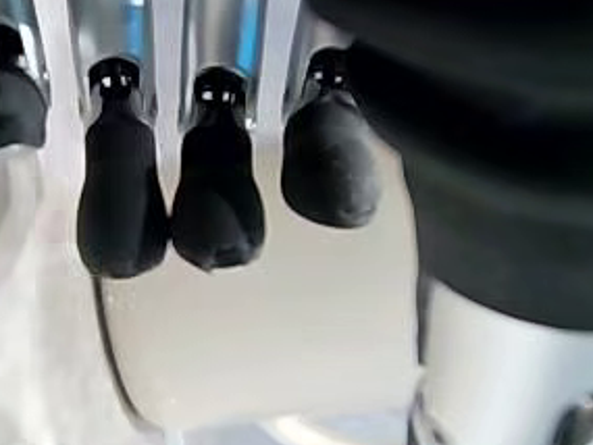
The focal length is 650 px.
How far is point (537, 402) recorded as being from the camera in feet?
0.323

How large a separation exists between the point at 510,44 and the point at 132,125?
8.4 centimetres

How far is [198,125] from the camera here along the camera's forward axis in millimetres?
130

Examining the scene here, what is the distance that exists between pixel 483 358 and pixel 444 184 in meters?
0.032

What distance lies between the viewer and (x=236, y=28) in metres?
0.126

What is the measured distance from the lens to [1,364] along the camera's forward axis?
0.423 ft

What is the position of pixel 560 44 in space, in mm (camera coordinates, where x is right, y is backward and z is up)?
(22, -59, 15)

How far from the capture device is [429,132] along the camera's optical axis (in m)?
0.072

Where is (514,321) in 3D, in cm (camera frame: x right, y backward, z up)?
(2.6, -8.6, -1.2)

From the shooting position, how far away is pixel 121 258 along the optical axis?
0.370 ft

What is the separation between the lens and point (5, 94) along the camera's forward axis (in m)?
0.097

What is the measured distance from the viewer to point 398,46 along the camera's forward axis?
69 mm

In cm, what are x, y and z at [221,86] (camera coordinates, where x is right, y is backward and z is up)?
(-1.5, -13.3, 2.8)

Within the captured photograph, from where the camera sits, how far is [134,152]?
0.401 ft

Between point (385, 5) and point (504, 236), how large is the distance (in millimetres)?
28
